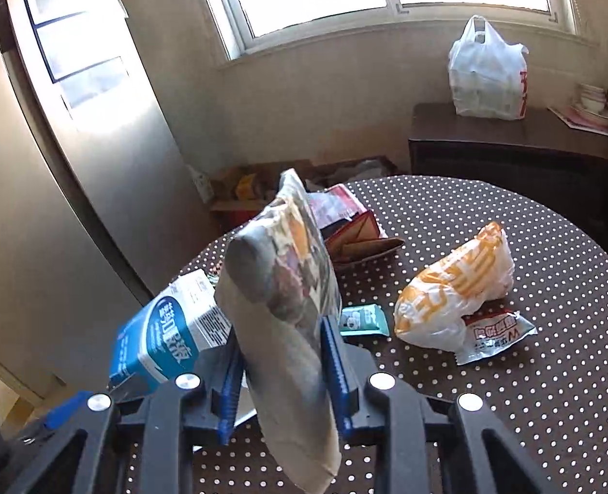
distance the surface at (101, 134) to the fridge at (37, 169) (mm): 243
the grey printed paper bag at (284, 309) to the red-and-white wrapper at (492, 333) dist (mm): 189
camera-to-dark sideboard at (521, 140) distance (mm): 563
sensor-to-surface at (122, 279) distance (mm): 857
depth at the fridge at (37, 169) (mm): 546
camera range to the teal packet at (364, 321) (mm): 230
closer one (the orange-and-white plastic bag at (453, 294), the grey printed paper bag at (284, 309)): grey printed paper bag
